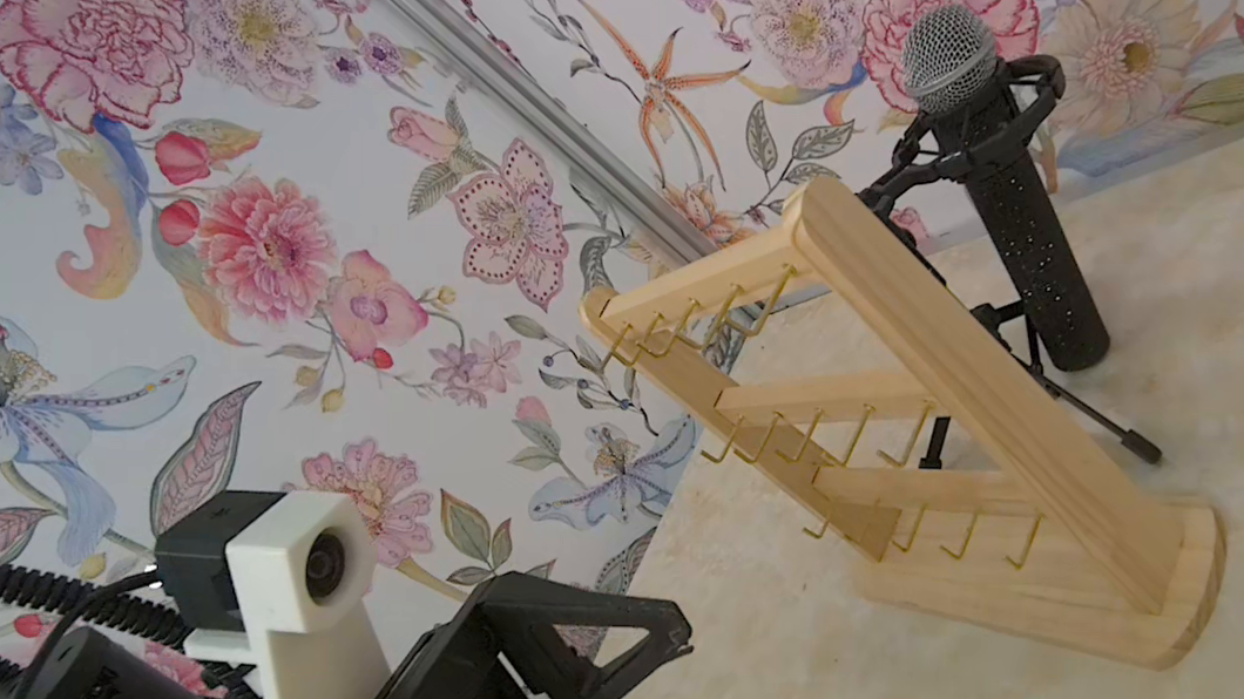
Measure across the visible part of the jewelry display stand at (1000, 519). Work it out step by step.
Actual size ≈ 28.7 cm
Opposite edges: (705, 260), (1167, 666)
Apparent size = √((1167 - 705)² + (666 - 260)²) = 615 px
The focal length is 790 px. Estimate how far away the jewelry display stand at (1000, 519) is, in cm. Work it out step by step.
Distance from the camera = focal length · actual size / apparent size = 790 · 28.7 / 615 = 36.9 cm
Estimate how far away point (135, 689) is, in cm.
24.2
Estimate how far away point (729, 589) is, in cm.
73.2
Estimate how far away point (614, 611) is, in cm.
27.5
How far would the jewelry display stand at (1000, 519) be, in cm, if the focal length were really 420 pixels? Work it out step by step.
Distance from the camera = focal length · actual size / apparent size = 420 · 28.7 / 615 = 19.6 cm
